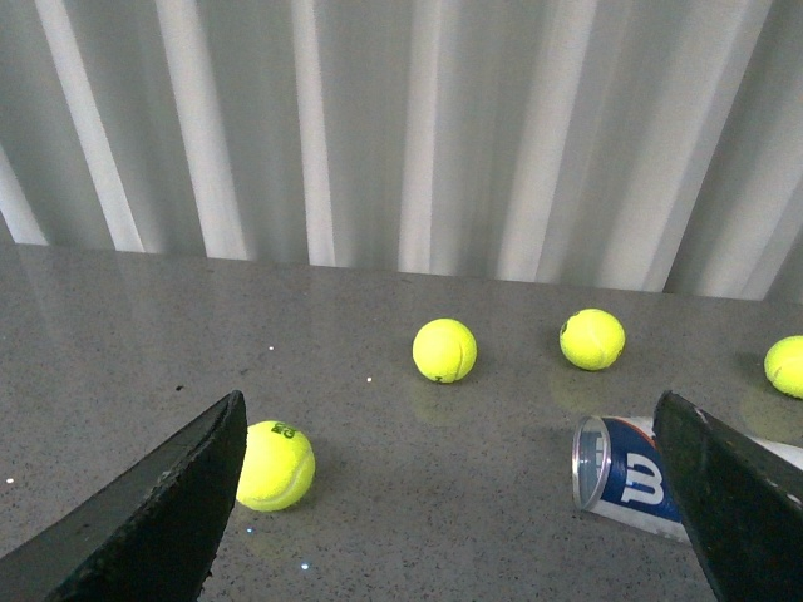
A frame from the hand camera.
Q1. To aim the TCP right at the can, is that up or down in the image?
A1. down

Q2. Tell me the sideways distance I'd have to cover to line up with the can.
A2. 15.2 cm to the right

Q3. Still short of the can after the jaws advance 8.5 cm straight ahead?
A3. yes

